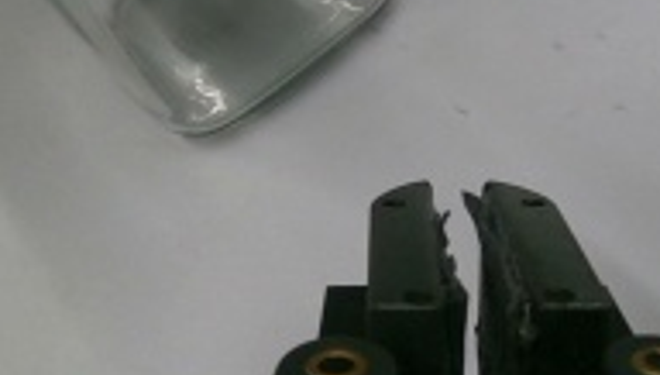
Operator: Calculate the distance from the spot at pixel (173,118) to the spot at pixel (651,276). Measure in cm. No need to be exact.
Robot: Approximately 12 cm
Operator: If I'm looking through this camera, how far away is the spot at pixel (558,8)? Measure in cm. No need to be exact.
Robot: Approximately 17 cm
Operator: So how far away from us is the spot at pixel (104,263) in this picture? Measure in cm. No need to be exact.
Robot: Approximately 18 cm
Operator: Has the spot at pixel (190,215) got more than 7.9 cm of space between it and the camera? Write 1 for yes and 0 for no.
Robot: 1
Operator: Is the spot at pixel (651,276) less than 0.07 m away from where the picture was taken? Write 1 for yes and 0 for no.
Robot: 0
